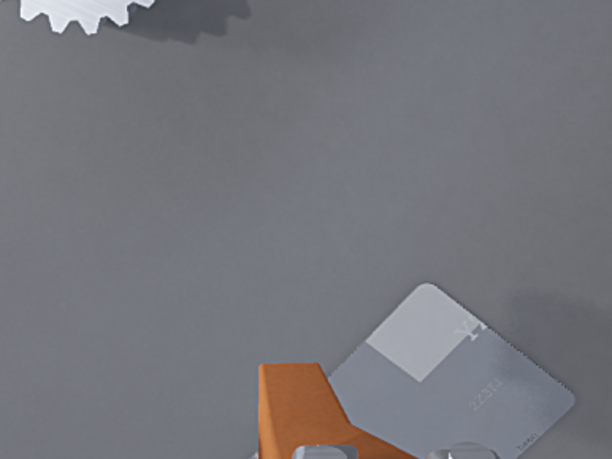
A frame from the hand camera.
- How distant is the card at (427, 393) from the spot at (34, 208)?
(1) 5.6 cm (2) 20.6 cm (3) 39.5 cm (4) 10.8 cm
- (4) 10.8 cm
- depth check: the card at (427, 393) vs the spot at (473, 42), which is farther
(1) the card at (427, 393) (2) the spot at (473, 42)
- (1) the card at (427, 393)
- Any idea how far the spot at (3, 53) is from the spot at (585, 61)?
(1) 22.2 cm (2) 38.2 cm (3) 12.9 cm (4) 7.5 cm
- (3) 12.9 cm
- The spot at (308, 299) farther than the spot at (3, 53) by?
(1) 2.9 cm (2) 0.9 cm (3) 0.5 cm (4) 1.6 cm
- (1) 2.9 cm
